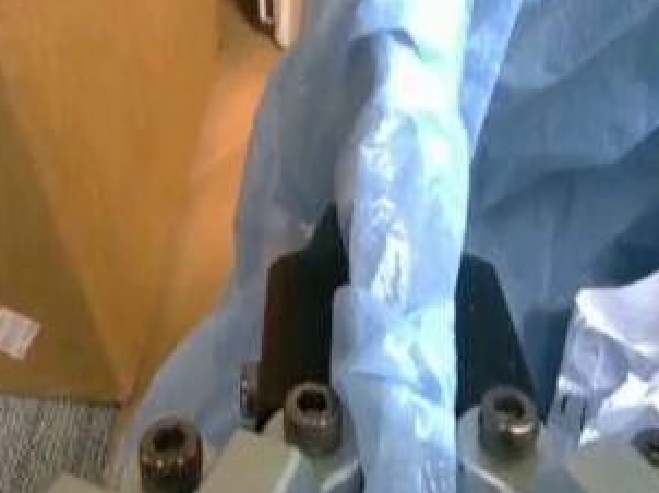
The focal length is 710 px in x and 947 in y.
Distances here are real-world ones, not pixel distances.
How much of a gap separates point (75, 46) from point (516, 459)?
359 mm

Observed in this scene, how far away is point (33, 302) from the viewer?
1.464ft

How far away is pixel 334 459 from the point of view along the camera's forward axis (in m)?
0.089

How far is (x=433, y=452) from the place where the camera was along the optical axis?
0.287ft

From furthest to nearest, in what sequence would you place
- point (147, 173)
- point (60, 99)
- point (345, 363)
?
point (147, 173) → point (60, 99) → point (345, 363)

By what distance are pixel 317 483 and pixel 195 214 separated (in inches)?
21.34

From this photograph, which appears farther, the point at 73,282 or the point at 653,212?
the point at 73,282

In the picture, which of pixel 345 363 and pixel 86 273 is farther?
pixel 86 273

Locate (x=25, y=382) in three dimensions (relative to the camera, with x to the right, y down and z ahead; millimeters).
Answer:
(-225, 75, 516)

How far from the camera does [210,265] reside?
595 millimetres

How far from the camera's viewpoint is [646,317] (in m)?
0.267

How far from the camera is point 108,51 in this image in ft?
1.413

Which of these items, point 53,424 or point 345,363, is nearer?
point 345,363

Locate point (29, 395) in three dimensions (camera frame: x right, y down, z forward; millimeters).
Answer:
(-228, 85, 529)

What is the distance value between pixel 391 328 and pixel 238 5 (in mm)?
670

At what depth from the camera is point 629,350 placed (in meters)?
0.267

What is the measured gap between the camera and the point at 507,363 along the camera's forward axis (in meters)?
0.102

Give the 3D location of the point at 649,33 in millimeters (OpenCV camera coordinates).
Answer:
(94, -47, 210)

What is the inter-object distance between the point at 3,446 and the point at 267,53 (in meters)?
0.363

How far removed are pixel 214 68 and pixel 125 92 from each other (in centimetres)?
20.9

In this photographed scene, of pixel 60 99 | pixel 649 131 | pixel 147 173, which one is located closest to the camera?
pixel 649 131

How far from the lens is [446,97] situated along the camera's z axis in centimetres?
10.8

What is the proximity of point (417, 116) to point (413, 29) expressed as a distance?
1.2cm
